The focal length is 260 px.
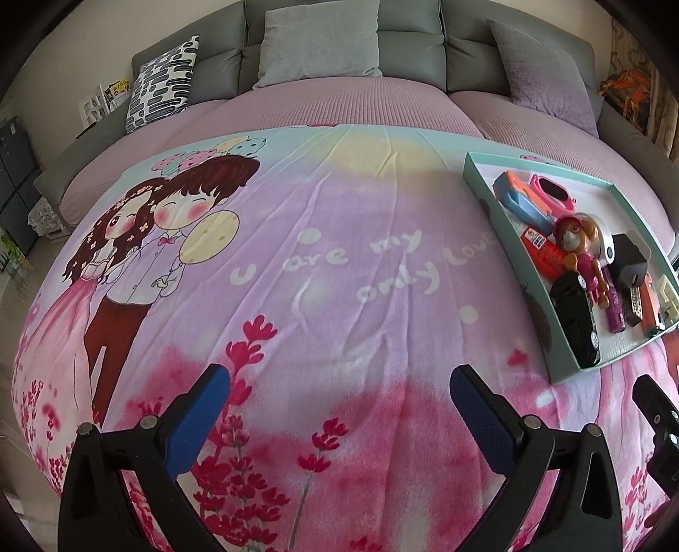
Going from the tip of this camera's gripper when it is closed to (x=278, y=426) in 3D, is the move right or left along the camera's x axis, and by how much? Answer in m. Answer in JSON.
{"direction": "left", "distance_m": 0.032}

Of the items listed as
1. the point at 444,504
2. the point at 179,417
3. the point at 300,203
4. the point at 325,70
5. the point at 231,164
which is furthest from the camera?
the point at 325,70

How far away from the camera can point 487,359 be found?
0.137m

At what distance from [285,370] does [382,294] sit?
0.078 metres

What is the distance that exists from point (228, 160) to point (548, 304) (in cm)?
37.5

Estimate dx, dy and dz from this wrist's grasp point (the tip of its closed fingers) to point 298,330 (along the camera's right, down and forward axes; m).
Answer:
(-0.025, -0.011, 0.029)

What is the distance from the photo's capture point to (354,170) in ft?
0.829

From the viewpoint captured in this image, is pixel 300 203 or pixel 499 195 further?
pixel 300 203

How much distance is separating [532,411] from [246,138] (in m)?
0.466

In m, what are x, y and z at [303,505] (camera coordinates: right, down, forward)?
(-0.017, 0.107, 0.098)

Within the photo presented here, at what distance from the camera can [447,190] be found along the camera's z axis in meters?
0.228

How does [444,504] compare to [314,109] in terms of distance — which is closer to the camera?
[444,504]

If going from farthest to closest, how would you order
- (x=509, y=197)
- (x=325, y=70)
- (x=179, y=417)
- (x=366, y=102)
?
(x=325, y=70), (x=366, y=102), (x=509, y=197), (x=179, y=417)

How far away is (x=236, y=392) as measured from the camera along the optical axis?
13.8 cm

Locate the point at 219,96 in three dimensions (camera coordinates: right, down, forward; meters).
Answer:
(-0.481, -0.794, 0.754)

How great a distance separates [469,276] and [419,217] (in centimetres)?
6.8

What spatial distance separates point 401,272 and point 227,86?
1096 millimetres

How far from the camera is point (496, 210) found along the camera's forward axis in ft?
0.589

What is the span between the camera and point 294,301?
0.562ft

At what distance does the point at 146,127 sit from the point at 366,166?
1.023 m

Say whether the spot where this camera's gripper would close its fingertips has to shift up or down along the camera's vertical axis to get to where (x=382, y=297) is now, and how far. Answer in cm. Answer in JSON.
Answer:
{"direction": "up", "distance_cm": 3.1}

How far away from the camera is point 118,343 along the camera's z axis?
158 mm

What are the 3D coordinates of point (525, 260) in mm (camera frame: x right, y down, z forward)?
(131, -22, 148)

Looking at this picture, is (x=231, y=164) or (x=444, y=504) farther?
(x=231, y=164)

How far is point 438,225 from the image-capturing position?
20.2 cm

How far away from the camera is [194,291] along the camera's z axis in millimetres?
183

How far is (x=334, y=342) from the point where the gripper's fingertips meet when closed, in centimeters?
2.3
